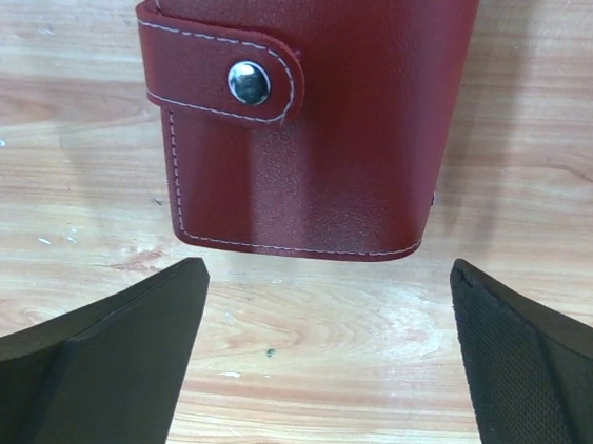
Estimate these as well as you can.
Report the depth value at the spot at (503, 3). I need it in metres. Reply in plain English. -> The spot at (503, 3) sits 0.108 m from the camera.
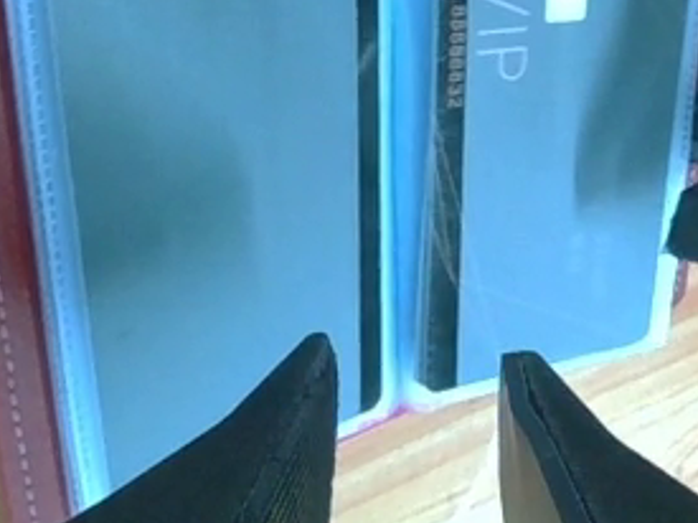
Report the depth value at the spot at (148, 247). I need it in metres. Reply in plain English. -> The spot at (148, 247) sits 0.168 m from the camera.
